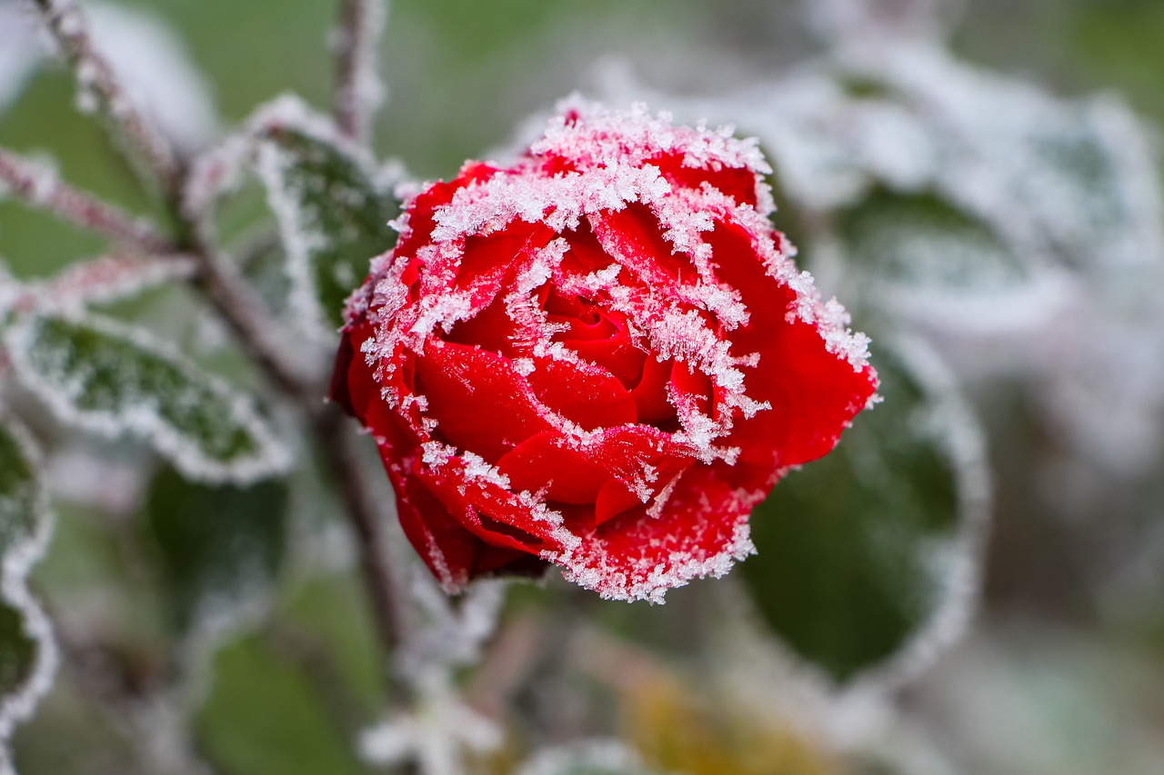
The frosted leaf at (878, 531) less wide than 12 millimetres? Answer in JSON.
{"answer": false}
